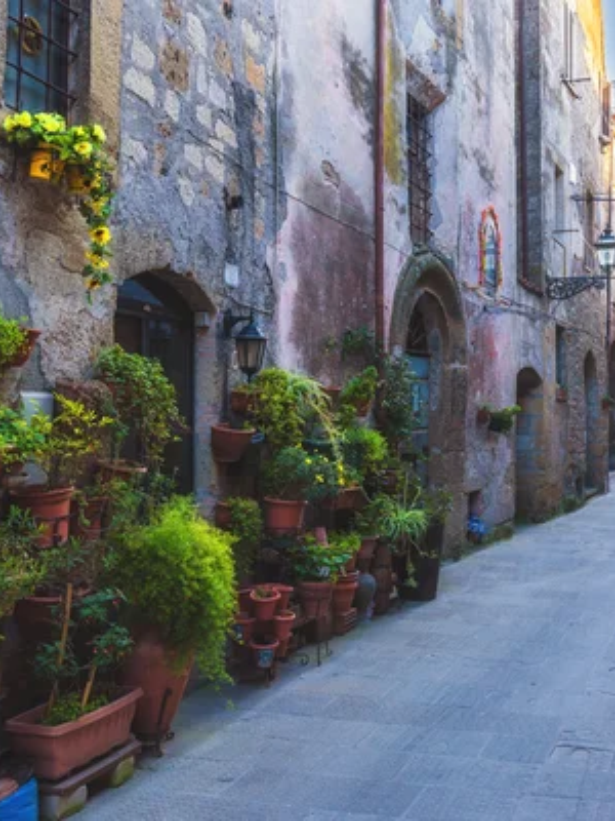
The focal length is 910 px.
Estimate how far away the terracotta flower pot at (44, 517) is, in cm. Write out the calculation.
Endpoints: (44, 485), (44, 548)
Real size ~ 28.7 cm
Size in the image = 548 - 485 = 63 px
Distance = focal length * real size / size in the image = 910 * 28.7 / 63 = 414.6 cm
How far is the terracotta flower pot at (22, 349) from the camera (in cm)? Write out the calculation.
Endpoints: (34, 328), (16, 367)
Real size ~ 19.6 cm
Size in the image = sqrt((34 - 16)**2 + (367 - 328)**2) = 43 px
Distance = focal length * real size / size in the image = 910 * 19.6 / 43 = 414.8 cm
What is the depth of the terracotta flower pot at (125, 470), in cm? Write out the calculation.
Endpoints: (96, 469), (147, 471)
Real size ~ 27.0 cm
Size in the image = sqrt((147 - 96)**2 + (471 - 469)**2) = 51 px
Distance = focal length * real size / size in the image = 910 * 27.0 / 51 = 481.8 cm
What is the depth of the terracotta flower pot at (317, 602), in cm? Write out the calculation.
Endpoints: (297, 593), (333, 593)
Real size ~ 26.5 cm
Size in the image = 333 - 297 = 36 px
Distance = focal length * real size / size in the image = 910 * 26.5 / 36 = 669.9 cm
